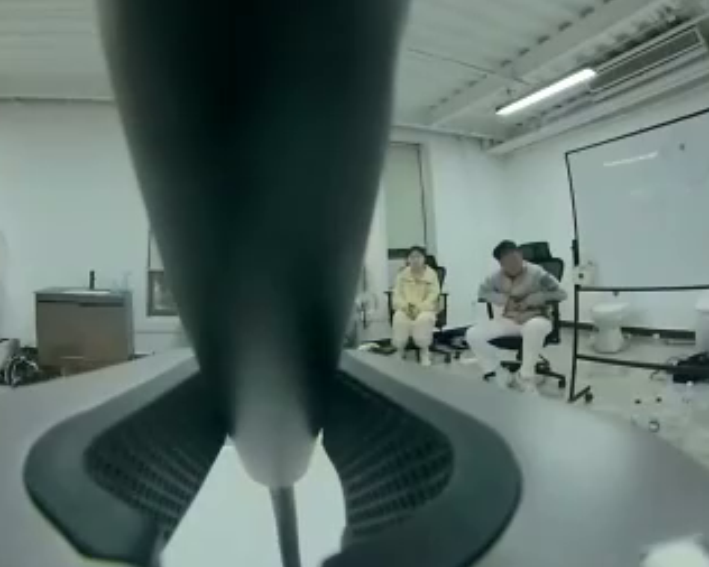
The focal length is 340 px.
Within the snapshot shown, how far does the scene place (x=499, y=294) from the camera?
8.827 feet

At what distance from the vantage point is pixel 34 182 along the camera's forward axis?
7.422 ft

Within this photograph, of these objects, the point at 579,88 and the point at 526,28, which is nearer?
the point at 526,28

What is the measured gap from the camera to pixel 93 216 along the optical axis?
2.590 meters

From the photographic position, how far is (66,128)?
2.323 m

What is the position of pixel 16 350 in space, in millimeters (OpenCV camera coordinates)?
(-2840, 810, 2155)

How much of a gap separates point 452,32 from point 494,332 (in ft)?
7.743

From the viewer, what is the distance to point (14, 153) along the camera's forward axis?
2.110 meters

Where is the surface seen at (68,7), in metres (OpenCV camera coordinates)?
(-1.896, -1.775, 1.249)

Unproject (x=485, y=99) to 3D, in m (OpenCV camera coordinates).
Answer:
(1.423, -1.783, 3.116)

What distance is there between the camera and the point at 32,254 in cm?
235.1

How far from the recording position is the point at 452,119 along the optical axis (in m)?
4.005

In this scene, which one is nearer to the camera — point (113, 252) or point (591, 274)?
point (591, 274)

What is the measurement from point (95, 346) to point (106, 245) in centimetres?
99.2

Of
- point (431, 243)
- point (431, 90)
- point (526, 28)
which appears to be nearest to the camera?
point (526, 28)

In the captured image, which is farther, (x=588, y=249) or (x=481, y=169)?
(x=481, y=169)

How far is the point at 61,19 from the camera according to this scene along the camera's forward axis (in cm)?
133.0

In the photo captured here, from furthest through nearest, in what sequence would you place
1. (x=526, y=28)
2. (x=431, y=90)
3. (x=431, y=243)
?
(x=431, y=243), (x=431, y=90), (x=526, y=28)

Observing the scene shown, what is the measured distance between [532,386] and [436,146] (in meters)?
3.026

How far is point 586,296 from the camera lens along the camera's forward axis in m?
3.815

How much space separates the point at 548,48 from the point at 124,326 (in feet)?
14.028

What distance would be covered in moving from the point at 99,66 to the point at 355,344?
3.651 metres

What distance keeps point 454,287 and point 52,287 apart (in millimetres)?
4433
